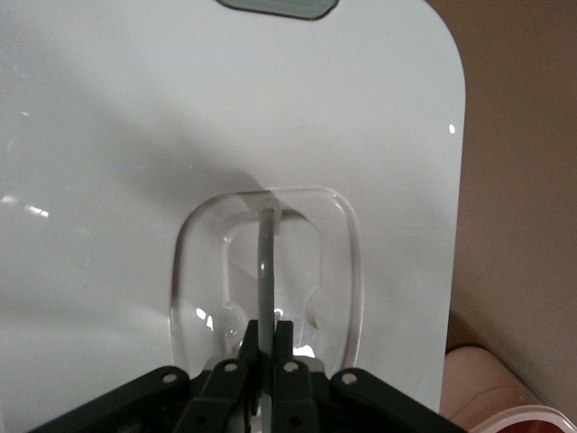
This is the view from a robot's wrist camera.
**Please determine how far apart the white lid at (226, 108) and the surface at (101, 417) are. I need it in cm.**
~11.5cm

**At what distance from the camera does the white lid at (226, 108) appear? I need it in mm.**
~146mm

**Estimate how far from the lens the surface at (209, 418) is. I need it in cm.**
~8.6cm

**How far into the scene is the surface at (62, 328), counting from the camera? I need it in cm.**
~14.9cm

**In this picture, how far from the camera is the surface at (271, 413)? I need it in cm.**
~8.9cm

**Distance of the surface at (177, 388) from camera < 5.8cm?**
nope

